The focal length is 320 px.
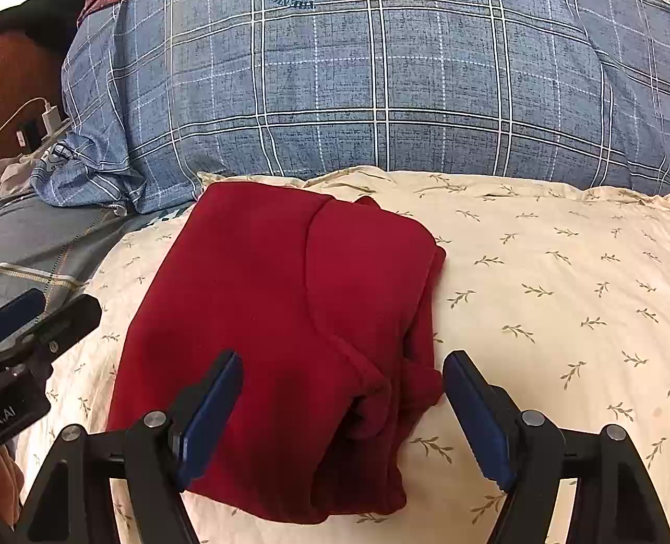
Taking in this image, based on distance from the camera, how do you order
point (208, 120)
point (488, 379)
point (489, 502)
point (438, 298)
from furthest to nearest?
point (208, 120) → point (438, 298) → point (488, 379) → point (489, 502)

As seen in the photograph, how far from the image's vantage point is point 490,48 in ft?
0.954

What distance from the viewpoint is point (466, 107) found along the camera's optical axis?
1.083 feet

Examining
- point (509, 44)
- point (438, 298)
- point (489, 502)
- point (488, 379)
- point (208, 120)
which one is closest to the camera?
point (489, 502)

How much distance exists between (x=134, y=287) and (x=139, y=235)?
13.6 cm

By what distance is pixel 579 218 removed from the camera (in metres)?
0.283

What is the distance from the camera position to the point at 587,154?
0.306m

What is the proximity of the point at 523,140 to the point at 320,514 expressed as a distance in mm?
426

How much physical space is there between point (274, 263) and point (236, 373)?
106 millimetres

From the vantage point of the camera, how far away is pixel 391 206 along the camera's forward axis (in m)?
0.341

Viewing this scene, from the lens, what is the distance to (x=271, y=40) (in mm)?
333

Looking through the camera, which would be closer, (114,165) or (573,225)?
(573,225)

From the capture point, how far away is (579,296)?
211 millimetres

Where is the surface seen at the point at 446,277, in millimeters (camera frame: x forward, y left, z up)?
(257, -93, -5)

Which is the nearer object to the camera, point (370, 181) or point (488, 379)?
point (488, 379)

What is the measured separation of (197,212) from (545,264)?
12.20 inches

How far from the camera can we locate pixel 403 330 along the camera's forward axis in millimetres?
171

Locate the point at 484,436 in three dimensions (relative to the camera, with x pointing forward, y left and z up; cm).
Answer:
(7.4, -4.2, -4.6)

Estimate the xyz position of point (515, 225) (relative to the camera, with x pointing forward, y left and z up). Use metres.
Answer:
(0.292, -0.186, 0.048)

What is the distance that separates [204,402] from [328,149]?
0.366 meters

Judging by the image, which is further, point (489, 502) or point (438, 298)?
point (438, 298)

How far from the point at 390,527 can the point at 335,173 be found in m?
0.381

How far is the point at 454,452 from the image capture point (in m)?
0.155
